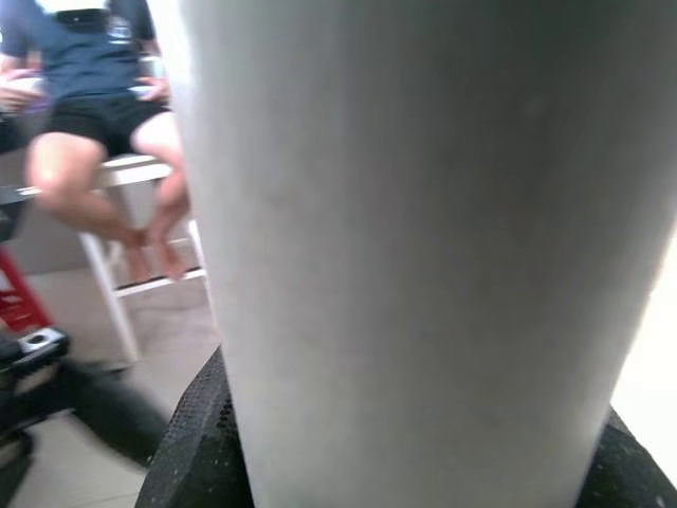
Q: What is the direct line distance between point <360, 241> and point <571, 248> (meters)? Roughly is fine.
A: About 0.02 m
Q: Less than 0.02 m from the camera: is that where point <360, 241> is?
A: No
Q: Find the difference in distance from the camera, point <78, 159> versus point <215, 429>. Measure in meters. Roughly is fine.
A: About 0.96 m
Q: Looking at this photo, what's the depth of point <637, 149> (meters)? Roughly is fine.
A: About 0.04 m
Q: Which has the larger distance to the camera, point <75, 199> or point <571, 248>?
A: Point <75, 199>
